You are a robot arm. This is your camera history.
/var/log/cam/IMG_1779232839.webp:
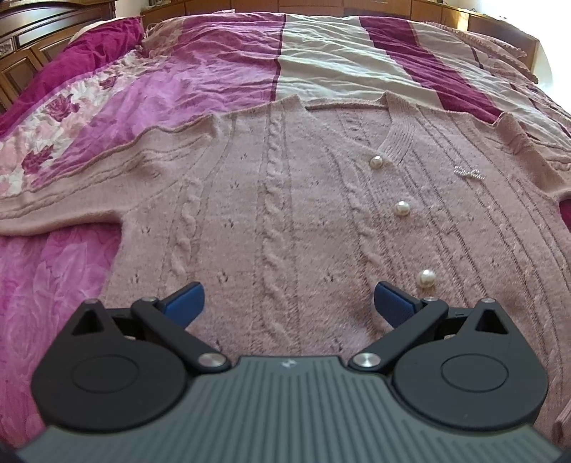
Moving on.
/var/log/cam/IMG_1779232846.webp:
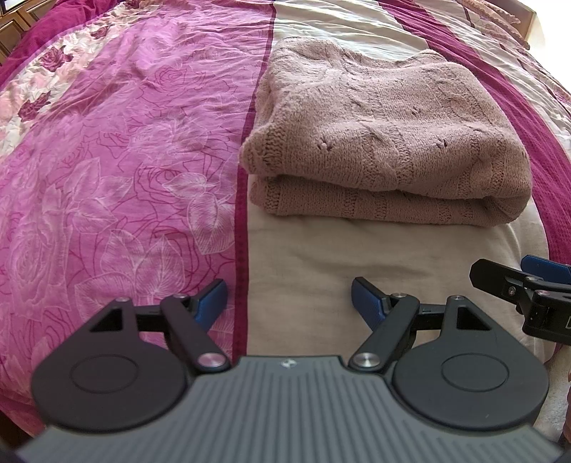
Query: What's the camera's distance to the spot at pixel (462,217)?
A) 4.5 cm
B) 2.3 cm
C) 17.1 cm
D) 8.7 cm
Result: C
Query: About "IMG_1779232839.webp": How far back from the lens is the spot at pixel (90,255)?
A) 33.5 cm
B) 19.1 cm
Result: B
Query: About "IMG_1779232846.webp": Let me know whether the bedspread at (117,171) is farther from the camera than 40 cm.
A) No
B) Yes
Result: A
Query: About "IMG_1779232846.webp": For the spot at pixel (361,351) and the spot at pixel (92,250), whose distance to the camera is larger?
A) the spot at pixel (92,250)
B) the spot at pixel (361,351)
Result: A
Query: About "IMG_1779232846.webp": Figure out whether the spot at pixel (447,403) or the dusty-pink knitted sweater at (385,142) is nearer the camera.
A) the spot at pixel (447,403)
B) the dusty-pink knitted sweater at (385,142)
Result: A
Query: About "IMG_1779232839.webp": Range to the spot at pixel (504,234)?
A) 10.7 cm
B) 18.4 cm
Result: B
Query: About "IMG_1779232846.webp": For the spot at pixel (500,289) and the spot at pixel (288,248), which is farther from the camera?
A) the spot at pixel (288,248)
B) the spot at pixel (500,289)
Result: A
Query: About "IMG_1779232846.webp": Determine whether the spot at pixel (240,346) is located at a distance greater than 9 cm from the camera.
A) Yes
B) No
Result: A
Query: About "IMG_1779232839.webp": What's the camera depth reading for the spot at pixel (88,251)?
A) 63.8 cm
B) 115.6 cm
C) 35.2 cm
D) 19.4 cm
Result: D
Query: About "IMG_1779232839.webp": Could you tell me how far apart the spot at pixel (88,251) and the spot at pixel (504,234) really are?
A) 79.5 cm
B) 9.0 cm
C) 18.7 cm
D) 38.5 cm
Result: D
